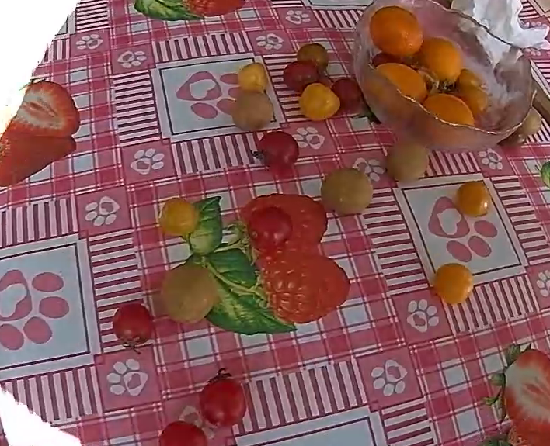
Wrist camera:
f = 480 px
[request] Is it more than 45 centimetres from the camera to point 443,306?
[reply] No.
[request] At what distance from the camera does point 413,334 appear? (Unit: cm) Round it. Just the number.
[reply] 24
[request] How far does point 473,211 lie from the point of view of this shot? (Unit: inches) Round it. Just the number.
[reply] 11
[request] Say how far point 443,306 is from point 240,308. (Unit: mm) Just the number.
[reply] 112
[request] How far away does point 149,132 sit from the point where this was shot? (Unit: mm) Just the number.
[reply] 282
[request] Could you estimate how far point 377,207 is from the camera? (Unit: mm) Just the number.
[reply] 276
